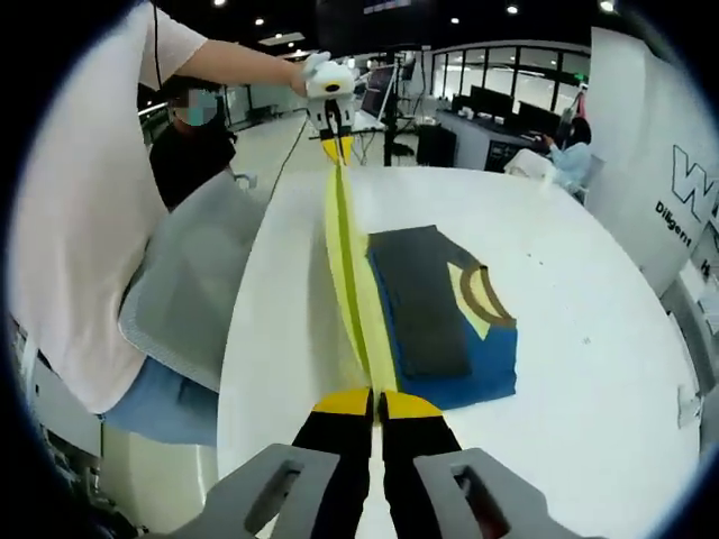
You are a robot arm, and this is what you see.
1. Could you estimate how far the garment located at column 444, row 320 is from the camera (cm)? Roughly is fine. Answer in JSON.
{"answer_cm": 34}
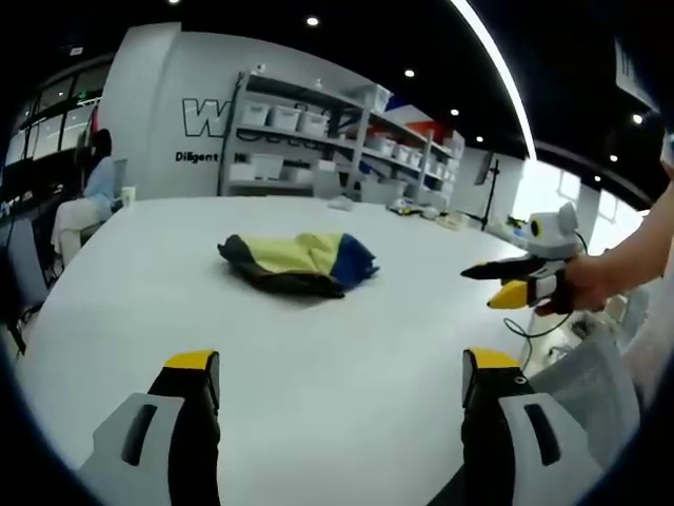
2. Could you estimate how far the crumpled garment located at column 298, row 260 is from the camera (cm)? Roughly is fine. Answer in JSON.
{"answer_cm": 42}
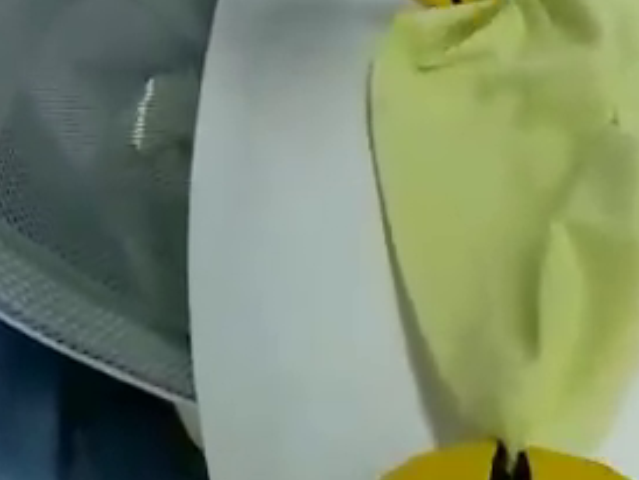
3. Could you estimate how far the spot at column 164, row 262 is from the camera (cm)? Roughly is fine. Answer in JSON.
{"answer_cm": 24}
